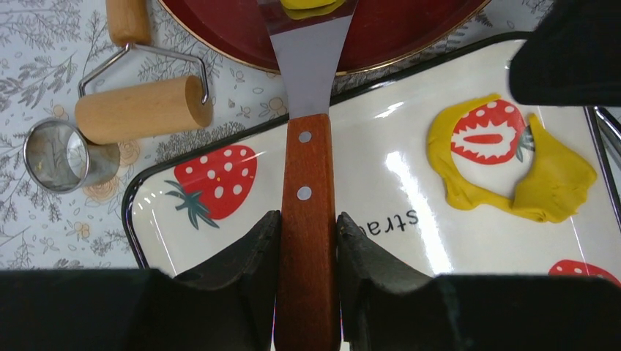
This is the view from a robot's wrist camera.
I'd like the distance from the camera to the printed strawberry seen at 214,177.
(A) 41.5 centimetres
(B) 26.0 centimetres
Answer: B
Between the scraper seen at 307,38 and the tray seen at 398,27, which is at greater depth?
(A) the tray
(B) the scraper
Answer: A
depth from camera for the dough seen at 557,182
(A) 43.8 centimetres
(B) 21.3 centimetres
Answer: B
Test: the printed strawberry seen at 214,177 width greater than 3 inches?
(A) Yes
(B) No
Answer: B
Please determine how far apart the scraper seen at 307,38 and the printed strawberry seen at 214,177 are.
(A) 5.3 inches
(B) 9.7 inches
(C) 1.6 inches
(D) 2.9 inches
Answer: A
